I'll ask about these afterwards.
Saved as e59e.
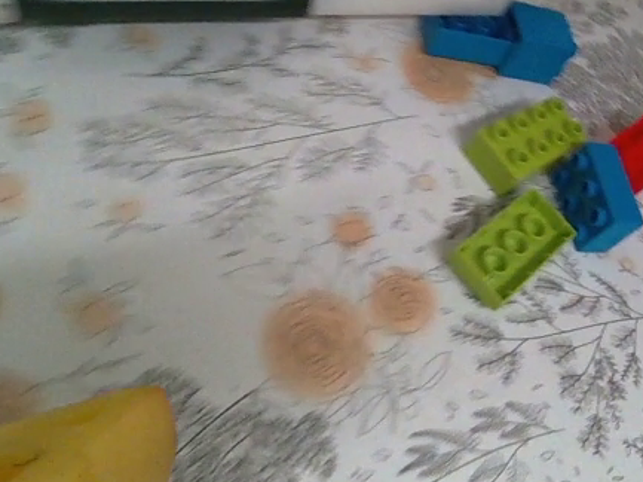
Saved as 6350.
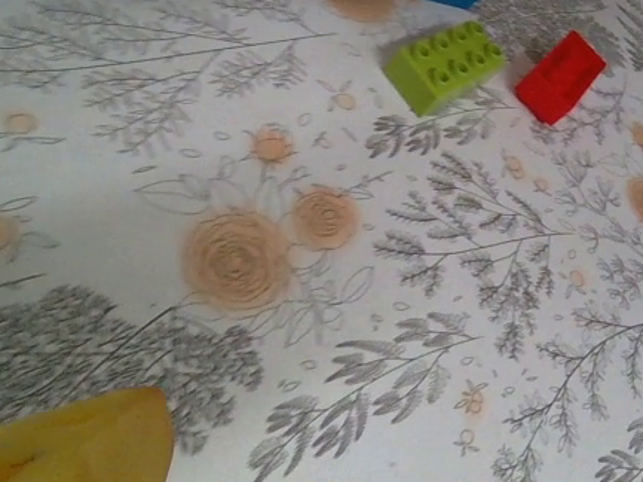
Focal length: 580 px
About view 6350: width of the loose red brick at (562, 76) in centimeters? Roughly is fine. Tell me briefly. Close to 3 cm.
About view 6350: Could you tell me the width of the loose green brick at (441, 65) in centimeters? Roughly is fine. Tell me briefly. Best guess: 3 cm.
